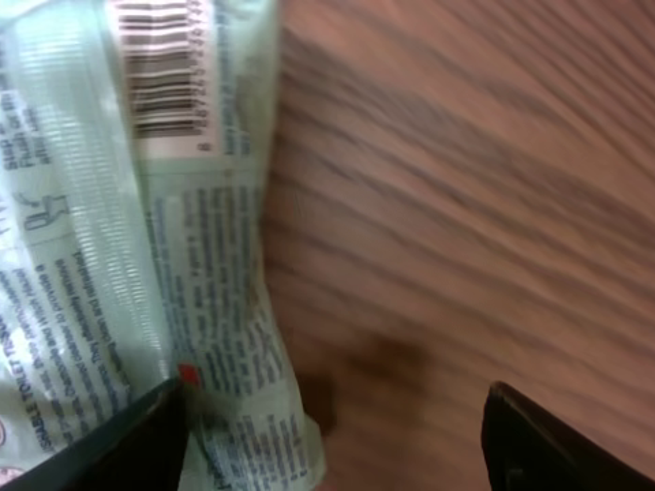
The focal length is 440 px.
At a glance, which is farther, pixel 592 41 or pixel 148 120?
pixel 592 41

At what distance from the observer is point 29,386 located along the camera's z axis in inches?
3.41

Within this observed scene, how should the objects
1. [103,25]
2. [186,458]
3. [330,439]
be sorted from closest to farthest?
[103,25] → [186,458] → [330,439]

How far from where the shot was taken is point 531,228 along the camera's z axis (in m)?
0.121

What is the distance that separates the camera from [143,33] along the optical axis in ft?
0.265

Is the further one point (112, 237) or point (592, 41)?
point (592, 41)

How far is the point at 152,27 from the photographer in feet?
0.266

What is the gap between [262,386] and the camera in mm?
95

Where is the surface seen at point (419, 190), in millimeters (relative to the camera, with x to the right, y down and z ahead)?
(24, -14, 114)

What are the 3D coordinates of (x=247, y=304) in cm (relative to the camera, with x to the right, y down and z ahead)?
(-1.6, 1.2, 9.2)

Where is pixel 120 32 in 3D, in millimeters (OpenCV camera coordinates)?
(-38, -39, 80)

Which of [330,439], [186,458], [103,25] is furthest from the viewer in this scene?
[330,439]

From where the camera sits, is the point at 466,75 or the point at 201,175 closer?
the point at 201,175

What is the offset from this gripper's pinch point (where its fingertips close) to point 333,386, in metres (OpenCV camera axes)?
(0.001, 0.003, 0.024)

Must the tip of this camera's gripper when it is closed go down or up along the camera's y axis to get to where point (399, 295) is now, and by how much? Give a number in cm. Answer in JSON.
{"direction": "up", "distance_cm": 2.1}

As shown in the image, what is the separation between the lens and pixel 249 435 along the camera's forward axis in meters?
0.096

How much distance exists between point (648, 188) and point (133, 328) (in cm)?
14.1

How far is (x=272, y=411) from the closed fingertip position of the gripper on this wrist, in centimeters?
1.3

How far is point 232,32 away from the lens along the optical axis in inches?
3.30

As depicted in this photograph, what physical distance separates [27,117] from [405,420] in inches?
4.48

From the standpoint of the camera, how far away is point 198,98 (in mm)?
82

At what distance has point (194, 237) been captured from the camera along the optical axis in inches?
3.36

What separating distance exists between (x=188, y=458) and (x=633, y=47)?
0.510 ft

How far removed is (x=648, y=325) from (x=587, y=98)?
7.1cm

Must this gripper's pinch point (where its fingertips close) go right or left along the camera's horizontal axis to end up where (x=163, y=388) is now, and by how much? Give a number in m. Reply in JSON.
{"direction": "left", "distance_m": 0.034}

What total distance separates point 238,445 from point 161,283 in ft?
0.130

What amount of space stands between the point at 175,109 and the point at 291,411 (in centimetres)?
6.8
